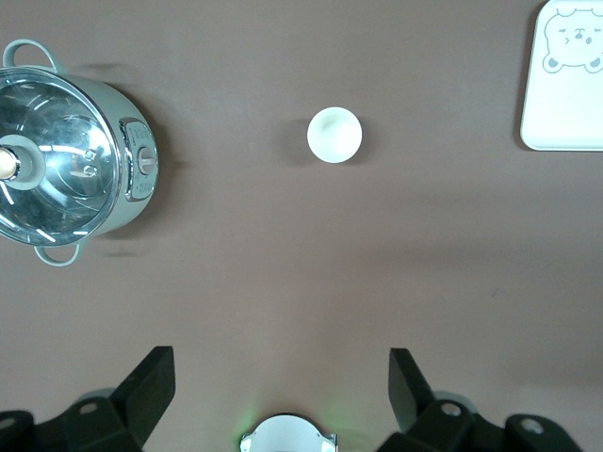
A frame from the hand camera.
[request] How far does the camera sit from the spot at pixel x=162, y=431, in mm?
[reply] 746 mm
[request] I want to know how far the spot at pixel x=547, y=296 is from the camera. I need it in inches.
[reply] 25.3 in
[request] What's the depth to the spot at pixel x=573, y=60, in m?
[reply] 0.553 m
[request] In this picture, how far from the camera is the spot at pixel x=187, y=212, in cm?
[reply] 63.8 cm
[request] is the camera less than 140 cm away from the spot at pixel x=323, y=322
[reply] yes
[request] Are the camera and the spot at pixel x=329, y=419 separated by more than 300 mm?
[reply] yes
